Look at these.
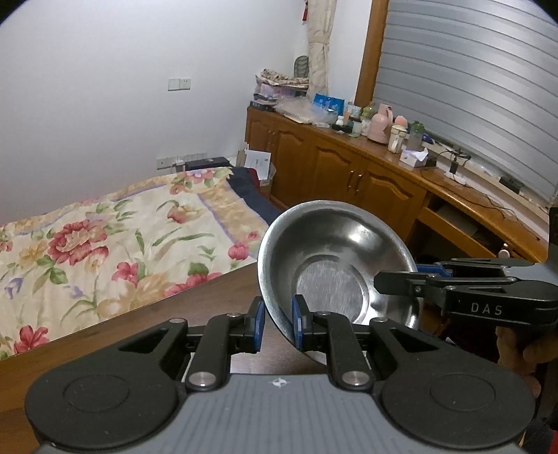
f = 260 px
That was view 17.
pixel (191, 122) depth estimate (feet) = 5.7
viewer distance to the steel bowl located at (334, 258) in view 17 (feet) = 0.7
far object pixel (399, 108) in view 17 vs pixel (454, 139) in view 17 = pixel (399, 108) in view 17
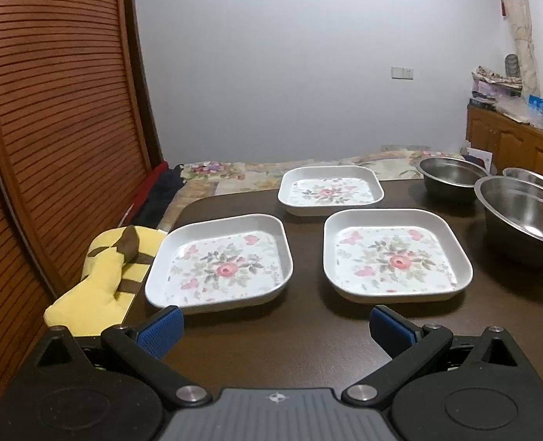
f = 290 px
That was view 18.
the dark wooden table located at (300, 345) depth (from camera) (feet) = 0.7
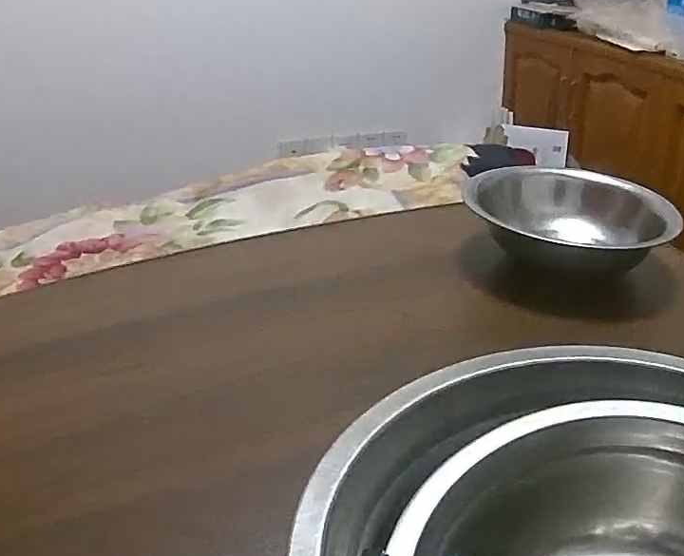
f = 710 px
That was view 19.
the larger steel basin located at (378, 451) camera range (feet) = 0.6
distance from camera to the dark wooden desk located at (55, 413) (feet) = 1.0
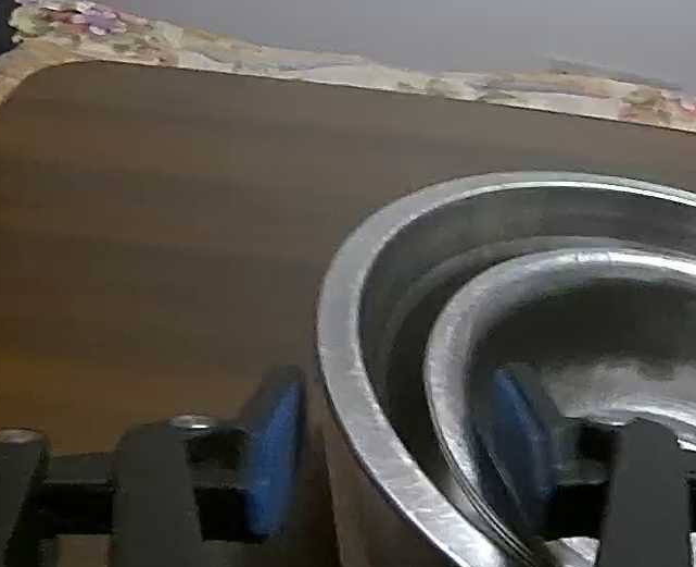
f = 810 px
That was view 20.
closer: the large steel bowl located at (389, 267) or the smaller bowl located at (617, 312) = large steel bowl
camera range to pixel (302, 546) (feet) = 0.7
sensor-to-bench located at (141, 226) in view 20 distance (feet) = 1.1
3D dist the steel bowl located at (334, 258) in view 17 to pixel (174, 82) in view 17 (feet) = 6.1
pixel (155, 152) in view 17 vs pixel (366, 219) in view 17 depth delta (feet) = 4.8
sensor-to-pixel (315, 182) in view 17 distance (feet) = 5.2
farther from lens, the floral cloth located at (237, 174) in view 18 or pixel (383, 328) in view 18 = floral cloth located at (237, 174) in view 18
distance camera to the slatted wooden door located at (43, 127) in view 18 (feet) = 1.8
